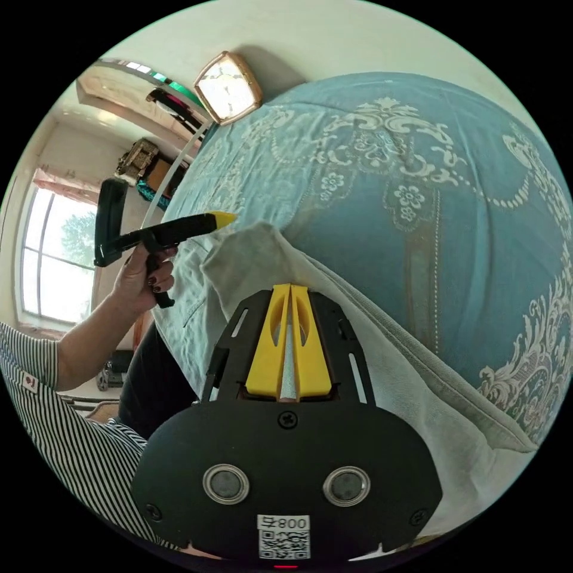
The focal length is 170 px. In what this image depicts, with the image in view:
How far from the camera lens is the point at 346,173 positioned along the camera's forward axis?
0.792 feet

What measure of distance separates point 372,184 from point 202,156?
108.9 centimetres

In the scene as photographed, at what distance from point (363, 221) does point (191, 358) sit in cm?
43.9

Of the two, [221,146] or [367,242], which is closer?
[367,242]

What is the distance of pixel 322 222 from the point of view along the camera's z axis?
25.1 centimetres

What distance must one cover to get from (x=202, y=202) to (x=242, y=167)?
0.709ft

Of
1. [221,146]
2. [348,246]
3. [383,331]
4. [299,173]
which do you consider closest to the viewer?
[383,331]

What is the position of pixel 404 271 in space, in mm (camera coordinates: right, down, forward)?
(143, -25, 175)

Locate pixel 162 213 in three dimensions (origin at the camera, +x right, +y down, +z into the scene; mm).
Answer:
(-2458, -1504, 2499)

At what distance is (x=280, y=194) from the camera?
318 millimetres

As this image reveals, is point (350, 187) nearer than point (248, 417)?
No

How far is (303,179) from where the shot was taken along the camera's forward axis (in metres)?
0.291

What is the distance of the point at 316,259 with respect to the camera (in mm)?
244

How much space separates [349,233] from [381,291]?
0.311 ft

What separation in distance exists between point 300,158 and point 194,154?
2.389 m

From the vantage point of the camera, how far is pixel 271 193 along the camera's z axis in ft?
1.090

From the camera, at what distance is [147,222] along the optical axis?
0.804 m

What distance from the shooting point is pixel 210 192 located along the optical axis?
0.514 metres

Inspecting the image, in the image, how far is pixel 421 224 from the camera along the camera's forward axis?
0.553 ft

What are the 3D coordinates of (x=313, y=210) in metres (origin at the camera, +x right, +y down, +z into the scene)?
(0.042, -0.138, 0.265)

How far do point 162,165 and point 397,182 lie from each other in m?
3.072

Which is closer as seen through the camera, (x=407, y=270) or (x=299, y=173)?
(x=407, y=270)

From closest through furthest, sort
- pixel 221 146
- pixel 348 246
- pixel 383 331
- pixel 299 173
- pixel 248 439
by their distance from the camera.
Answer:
pixel 248 439, pixel 383 331, pixel 348 246, pixel 299 173, pixel 221 146
